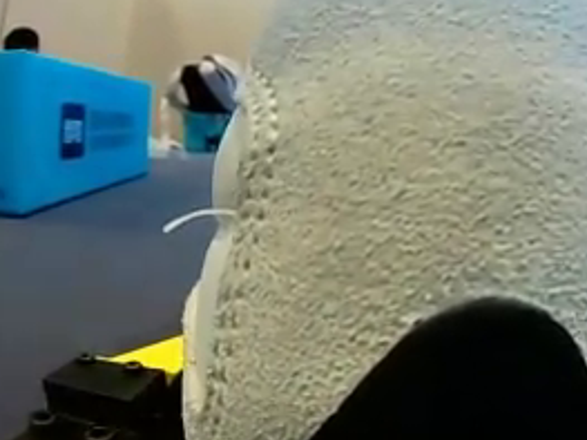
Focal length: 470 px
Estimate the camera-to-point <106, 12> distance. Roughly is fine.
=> Roughly 2377 millimeters
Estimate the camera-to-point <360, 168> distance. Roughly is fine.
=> Roughly 62 millimeters
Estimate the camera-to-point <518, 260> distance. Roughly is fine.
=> Roughly 57 millimeters
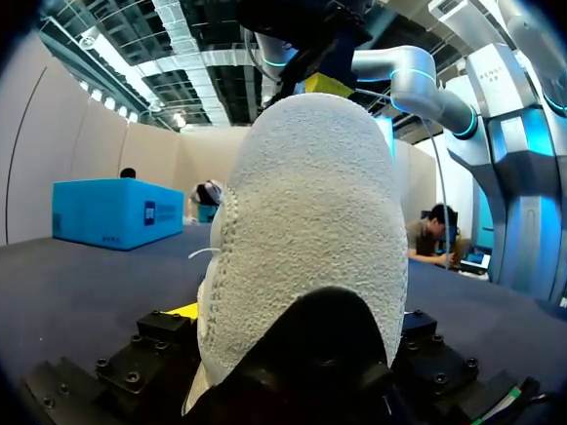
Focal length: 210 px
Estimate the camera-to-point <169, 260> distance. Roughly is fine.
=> Roughly 304 millimeters
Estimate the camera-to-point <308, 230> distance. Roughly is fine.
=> Roughly 61 millimeters
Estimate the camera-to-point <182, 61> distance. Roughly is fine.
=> Roughly 3431 millimeters
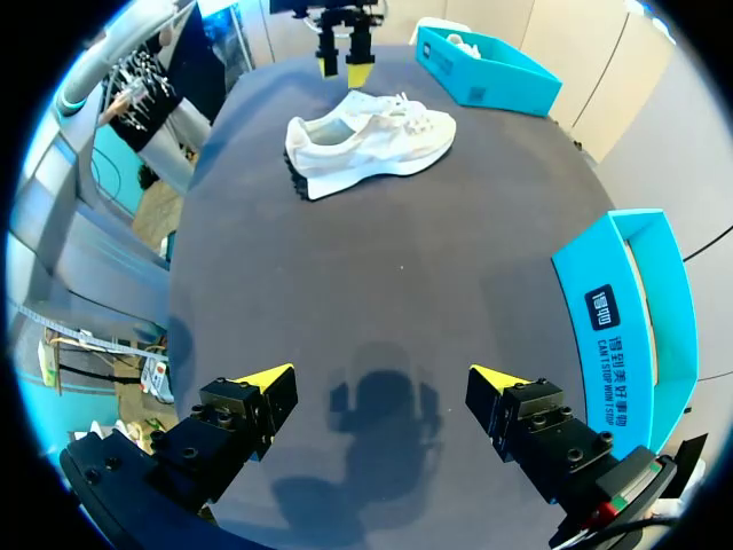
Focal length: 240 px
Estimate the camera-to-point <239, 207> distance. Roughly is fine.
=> Roughly 346 millimeters
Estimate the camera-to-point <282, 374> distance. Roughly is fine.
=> Roughly 95 millimeters
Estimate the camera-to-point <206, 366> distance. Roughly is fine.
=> Roughly 266 millimeters
